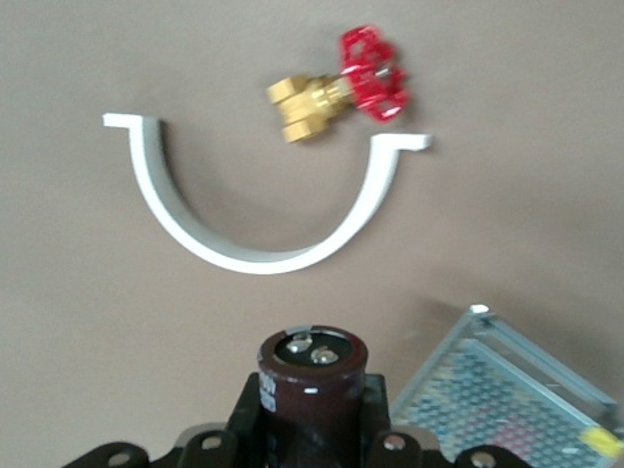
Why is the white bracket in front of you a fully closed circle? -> It isn't a closed circle; the white bracket is an open U-shaped curve with a flat tab at each end.
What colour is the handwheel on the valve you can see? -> The valve's handwheel is red.
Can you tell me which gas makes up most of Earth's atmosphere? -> Nitrogen
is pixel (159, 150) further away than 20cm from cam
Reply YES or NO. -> YES
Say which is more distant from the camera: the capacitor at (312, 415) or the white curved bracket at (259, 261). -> white curved bracket
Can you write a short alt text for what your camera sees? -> A gripper with a dark cylinder between its jaws, above a plain surface holding a brass valve, a bracket and a clear box.
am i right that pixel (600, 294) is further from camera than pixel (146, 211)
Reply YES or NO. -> NO
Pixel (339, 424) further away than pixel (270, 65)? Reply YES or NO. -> NO
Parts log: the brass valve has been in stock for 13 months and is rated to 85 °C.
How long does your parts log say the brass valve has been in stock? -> 13 months
